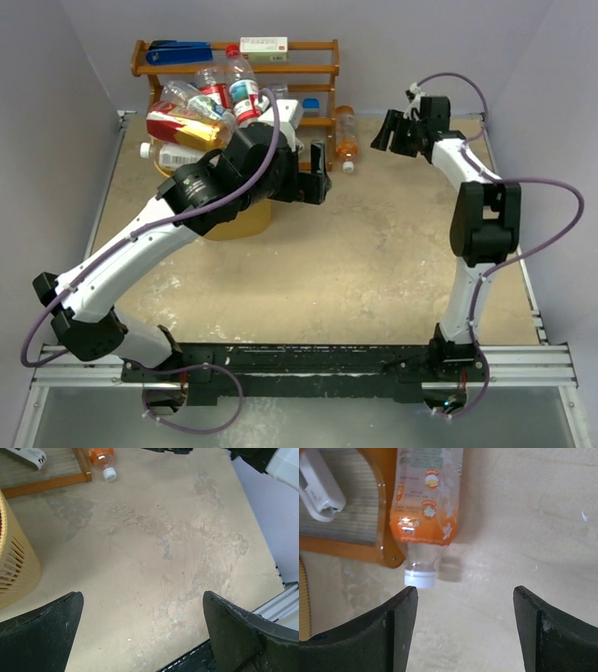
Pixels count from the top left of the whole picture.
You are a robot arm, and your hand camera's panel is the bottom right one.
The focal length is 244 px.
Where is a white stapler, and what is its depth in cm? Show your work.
Pixel: (317, 489)
Endpoints: (299, 494), (333, 475)
Size in the image = √((333 - 299)² + (494 - 475)²) = 39 px
Physical size ≈ 4.6 cm
Depth = focal length · physical size / size in the image = 244 · 4.6 / 39 = 28.8 cm
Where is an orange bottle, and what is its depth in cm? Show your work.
Pixel: (426, 500)
Endpoints: (392, 503), (458, 508)
Size in the image = √((458 - 392)² + (508 - 503)²) = 66 px
Physical size ≈ 5.9 cm
Depth = focal length · physical size / size in the image = 244 · 5.9 / 66 = 21.8 cm
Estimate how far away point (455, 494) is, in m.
0.225
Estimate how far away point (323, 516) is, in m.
0.288
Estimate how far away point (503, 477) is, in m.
0.237
